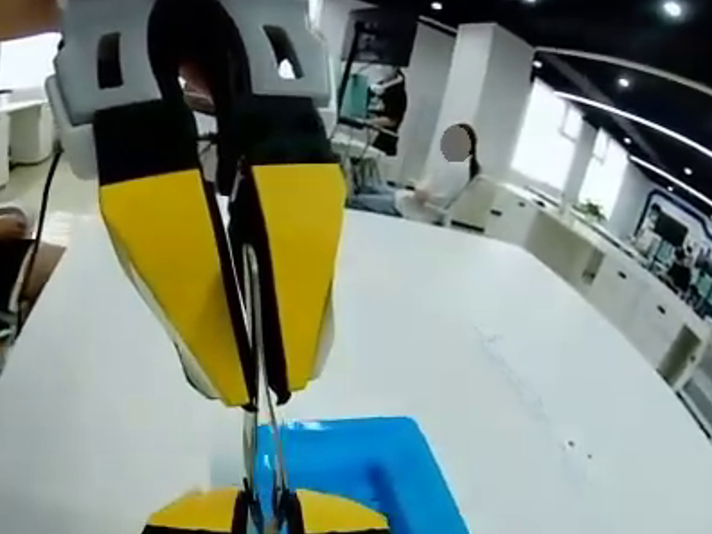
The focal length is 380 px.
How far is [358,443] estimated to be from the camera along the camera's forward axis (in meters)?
0.258

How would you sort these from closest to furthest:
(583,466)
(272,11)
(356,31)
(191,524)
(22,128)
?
(191,524), (272,11), (583,466), (356,31), (22,128)

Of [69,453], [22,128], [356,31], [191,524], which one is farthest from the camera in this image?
[22,128]

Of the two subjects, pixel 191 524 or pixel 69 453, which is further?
pixel 69 453

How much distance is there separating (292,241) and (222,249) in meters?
0.014

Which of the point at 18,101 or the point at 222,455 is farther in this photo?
the point at 18,101

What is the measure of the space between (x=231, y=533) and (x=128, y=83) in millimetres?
108

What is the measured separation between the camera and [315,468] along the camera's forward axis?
250 millimetres

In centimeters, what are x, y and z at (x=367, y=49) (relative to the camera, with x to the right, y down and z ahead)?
(12.4, -118.1, 183.7)

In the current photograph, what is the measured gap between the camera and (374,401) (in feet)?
1.144

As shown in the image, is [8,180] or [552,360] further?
[8,180]

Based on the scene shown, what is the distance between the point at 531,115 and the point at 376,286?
16.046 ft

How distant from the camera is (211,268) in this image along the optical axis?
0.066 m

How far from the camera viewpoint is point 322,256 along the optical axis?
0.252 ft

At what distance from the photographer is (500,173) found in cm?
431.7

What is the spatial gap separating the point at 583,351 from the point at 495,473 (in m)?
0.447

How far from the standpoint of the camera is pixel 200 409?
272 mm

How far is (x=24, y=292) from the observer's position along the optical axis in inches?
24.84

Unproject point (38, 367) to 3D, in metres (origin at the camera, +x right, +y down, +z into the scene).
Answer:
(-0.271, 0.081, 0.236)

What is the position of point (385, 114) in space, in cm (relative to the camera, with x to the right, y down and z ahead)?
(24.6, -106.7, 252.4)

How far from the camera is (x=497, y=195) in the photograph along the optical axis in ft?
12.805

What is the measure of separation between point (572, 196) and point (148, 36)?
5969 mm

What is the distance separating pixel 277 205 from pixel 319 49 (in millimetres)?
58
